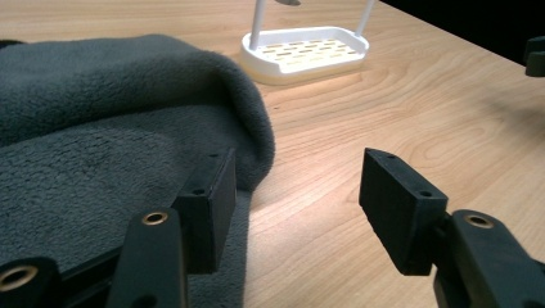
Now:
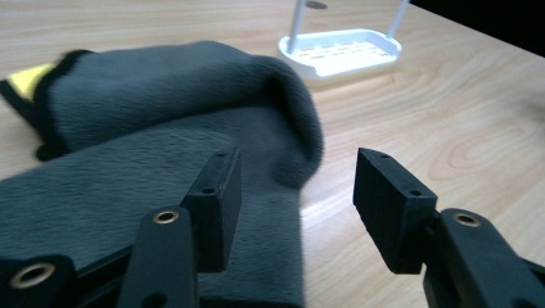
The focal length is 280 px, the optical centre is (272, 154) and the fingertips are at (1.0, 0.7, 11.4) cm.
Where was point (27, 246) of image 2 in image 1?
out of view
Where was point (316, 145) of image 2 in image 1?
[266, 146]
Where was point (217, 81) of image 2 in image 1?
[150, 77]
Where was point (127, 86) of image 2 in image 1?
[44, 81]
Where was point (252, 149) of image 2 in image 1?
[195, 150]
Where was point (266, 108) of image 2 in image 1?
[211, 106]
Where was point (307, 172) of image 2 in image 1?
[258, 174]
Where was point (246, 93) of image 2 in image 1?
[184, 90]
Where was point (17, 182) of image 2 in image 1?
out of view
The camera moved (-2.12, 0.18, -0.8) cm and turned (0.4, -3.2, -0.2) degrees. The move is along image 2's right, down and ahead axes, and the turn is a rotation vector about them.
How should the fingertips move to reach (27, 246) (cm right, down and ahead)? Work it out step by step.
Match in image 1: out of view, so can't triangulate
Estimated depth ≈ 10.1 cm
Right of the camera = (x - centre x) * depth / focal length = (27 - 272) * 10.1 / 280 = -8.8 cm
Down from the camera = (y - centre y) * depth / focal length = (246 - 154) * 10.1 / 280 = 3.3 cm
Offset = (right, down, depth) - fingertips = (-8.8, 3.3, 10.1) - (1.0, 0.7, 11.4) = (-9.8, 2.6, -1.3) cm
Would the fingertips close on that exact spot? no
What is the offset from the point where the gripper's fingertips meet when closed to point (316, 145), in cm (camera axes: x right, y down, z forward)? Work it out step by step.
Match in image 1: (266, 146)
Lens distortion: small
With the camera's turn undone = (266, 146) rotated by (-0.4, 3.2, 0.2) degrees = (282, 148)
Parallax in x = 282 - 316 = -34 px
Pixels from centre = 282 - 272 = 10 px
Depth = (focal length * move right - pixels from centre * move ahead) / parallax = (280 * (-2.12) - 10 * (-0.8)) / (-34) = (-593.6 - (-8)) / (-34) = -585.6 / (-34) = 17.2 cm
Right of the camera = (x - centre x) * depth / focal length = (316 - 272) * 17.2 / 280 = 2.7 cm
Down from the camera = (y - centre y) * depth / focal length = (145 - 154) * 17.2 / 280 = -0.6 cm
Offset = (right, down, depth) - fingertips = (2.7, -0.6, 17.2) - (1.0, 0.7, 11.4) = (1.7, -1.3, 5.8) cm
Would the fingertips close on that exact spot? no
